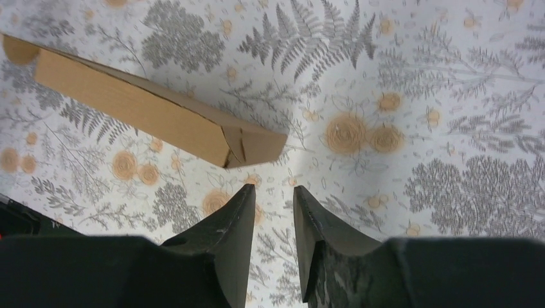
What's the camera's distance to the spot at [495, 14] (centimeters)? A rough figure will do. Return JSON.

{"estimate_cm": 27}

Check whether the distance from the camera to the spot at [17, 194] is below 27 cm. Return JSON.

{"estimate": false}

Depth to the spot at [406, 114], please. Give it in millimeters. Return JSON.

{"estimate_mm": 286}

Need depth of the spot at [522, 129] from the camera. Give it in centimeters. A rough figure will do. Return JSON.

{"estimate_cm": 26}

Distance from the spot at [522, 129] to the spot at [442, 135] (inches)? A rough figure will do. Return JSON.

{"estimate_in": 3}

